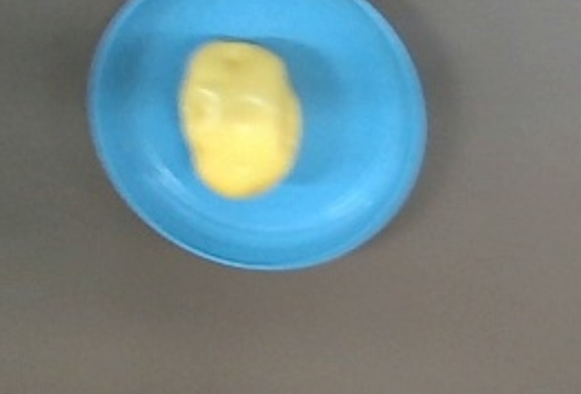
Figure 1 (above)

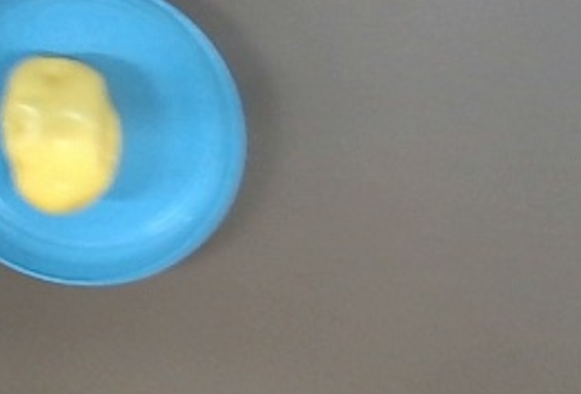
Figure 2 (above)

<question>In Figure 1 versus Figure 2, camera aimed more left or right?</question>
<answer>Left.</answer>
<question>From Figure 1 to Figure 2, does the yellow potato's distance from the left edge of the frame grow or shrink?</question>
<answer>Shrink.</answer>
